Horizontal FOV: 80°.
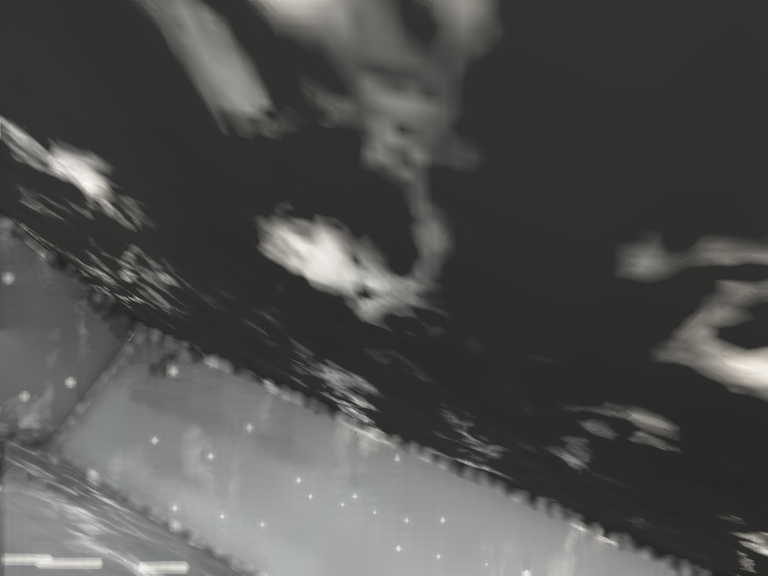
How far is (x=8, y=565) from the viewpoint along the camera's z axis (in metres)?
0.19

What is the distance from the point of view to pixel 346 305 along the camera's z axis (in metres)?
0.23

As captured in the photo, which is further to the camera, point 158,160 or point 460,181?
point 158,160

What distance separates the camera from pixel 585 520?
39.0cm

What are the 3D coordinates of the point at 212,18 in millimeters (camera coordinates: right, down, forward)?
(-44, -70, 119)

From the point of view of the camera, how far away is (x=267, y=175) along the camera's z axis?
0.17 meters

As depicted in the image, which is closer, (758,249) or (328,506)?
(758,249)

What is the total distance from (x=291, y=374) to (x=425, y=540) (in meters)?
0.19

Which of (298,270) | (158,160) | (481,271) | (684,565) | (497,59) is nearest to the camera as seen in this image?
(497,59)

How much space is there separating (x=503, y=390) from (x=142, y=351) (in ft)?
1.54

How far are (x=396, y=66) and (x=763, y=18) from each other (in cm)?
6.7

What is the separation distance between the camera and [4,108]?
0.714 feet

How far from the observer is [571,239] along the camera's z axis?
0.13 metres

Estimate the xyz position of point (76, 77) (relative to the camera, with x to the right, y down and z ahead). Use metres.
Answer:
(-0.114, -0.078, 0.169)

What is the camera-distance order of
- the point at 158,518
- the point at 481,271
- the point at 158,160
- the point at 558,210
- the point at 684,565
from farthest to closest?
the point at 158,518 → the point at 684,565 → the point at 158,160 → the point at 481,271 → the point at 558,210

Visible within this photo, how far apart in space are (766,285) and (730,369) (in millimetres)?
44

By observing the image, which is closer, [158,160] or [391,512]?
[158,160]

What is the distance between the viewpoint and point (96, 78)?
164 mm

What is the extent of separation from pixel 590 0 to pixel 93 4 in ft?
0.45

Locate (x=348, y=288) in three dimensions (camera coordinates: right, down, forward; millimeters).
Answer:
(-17, 0, 217)

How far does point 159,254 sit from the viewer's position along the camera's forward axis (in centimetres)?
29.8

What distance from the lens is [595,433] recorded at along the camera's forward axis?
9.10 inches

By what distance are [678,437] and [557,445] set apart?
82 mm
